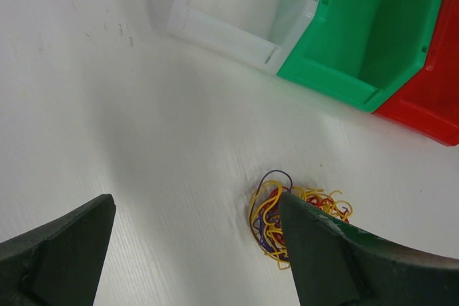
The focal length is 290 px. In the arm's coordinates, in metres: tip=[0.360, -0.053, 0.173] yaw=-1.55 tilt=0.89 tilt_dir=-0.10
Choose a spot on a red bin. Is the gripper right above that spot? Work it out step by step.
Red bin: pixel (433, 105)
Where the gripper would land: (173, 179)
Gap right in the image ≈ 0.290 m
Gap up in the image ≈ 0.081 m
Image right, in the arm's axes = (cos(yaw), sin(yaw)) = (cos(-1.55), sin(-1.55)) = (0.021, -1.000)
Image up, in the arm's axes = (-sin(yaw), cos(yaw)) = (1.000, 0.021)
Move = gap right × image right + gap up × image up = 0.290 × (0.021, -1.000) + 0.081 × (1.000, 0.021) = (0.087, -0.288) m
New position = tip + move = (0.360, -0.053) + (0.087, -0.288) = (0.447, -0.341) m
Length of the move = √(0.087² + (-0.288)²) = 0.301 m
Lined up (within 0.02 m)? 0.301 ≥ 0.02, so no
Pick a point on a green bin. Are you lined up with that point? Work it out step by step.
Green bin: pixel (359, 53)
Where the gripper would land: (173, 179)
Gap right in the image ≈ 0.226 m
Gap up in the image ≈ 0.150 m
Image right, in the arm's axes = (cos(yaw), sin(yaw)) = (cos(-1.55), sin(-1.55)) = (0.021, -1.000)
Image up, in the arm's axes = (-sin(yaw), cos(yaw)) = (1.000, 0.021)
Move = gap right × image right + gap up × image up = 0.226 × (0.021, -1.000) + 0.150 × (1.000, 0.021) = (0.155, -0.223) m
New position = tip + move = (0.360, -0.053) + (0.155, -0.223) = (0.515, -0.276) m
Length of the move = √(0.155² + (-0.223)²) = 0.272 m
Lined up (within 0.02 m)? 0.272 ≥ 0.02, so no
